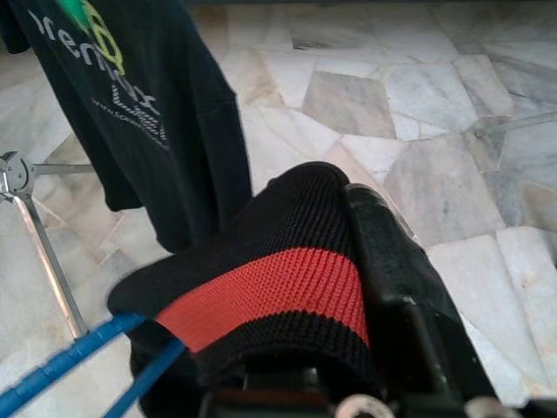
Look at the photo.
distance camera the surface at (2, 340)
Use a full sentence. From the look of it, the surface at (2, 340) is 78 centimetres from the camera.
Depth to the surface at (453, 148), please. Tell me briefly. The surface at (453, 148) sits 106 centimetres from the camera.
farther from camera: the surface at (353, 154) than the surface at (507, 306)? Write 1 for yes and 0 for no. 1
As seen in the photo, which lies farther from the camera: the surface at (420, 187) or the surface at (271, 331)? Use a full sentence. When the surface at (420, 187) and the surface at (271, 331) are compared by camera distance, the farther is the surface at (420, 187).
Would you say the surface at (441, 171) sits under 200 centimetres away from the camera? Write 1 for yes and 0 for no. 1
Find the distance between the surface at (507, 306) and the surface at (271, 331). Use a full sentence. The segment joining the surface at (507, 306) and the surface at (271, 331) has a length of 95 centimetres.
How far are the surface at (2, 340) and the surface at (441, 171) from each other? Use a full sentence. The surface at (2, 340) and the surface at (441, 171) sit about 119 centimetres from each other.
